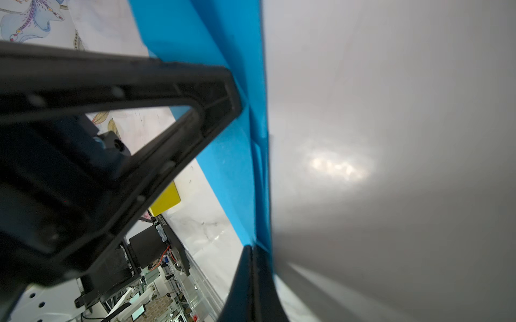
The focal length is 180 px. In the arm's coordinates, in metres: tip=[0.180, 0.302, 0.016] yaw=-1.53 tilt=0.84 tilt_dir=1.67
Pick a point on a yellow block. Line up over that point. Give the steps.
Yellow block: at (169, 202)
Going straight down, the gripper lands at: (257, 248)
Offset right in the picture ≈ -0.122 m
Offset up in the picture ≈ -0.048 m, ignoring height (the point only appears above the landing spot because of the viewpoint)
Picture right, in the arm's axes = (cos(yaw), sin(yaw)) = (cos(-1.53), sin(-1.53)) = (0.041, -0.999)
Picture up, in the arm's axes = (-sin(yaw), cos(yaw)) = (0.999, 0.041)
Move = offset right × picture right + offset up × picture up = -0.122 × (0.041, -0.999) + (-0.048) × (0.999, 0.041) = (-0.053, 0.120) m
New position = tip + move = (0.180, 0.302) + (-0.053, 0.120) = (0.127, 0.422) m
Distance to move = √((-0.053)² + 0.120²) = 0.131 m
Lined up before moving (within 0.02 m)? 0.131 ≥ 0.02, so no
